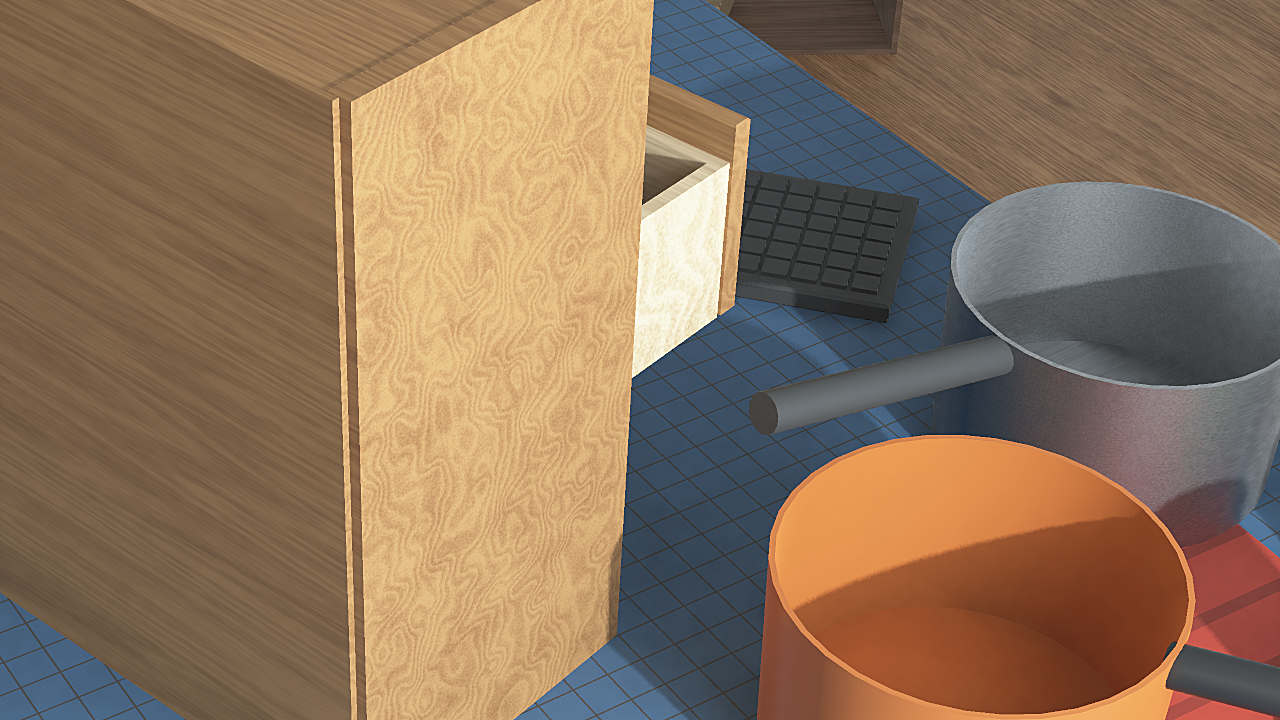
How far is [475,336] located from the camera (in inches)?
40.84

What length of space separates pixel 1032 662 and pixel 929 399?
9.02 inches

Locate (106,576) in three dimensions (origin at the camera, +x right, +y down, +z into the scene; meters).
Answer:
(-0.260, 0.105, 1.183)

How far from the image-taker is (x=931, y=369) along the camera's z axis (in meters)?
1.252

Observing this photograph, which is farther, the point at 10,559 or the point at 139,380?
the point at 10,559

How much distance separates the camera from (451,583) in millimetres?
1106

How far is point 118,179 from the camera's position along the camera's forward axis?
1019mm

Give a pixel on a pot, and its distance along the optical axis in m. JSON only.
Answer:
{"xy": [1107, 318], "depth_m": 1.471}

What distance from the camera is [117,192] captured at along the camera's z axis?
1024mm

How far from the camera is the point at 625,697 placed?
1225 mm

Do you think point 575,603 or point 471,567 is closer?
point 471,567

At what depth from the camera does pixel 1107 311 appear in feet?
4.817

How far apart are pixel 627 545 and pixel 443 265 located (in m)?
0.359

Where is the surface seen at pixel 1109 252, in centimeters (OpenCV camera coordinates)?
(27.9, -6.4, 144.5)

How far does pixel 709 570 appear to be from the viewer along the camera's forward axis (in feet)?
4.283

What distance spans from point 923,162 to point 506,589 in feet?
2.008

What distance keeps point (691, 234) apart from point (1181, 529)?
1.112 ft
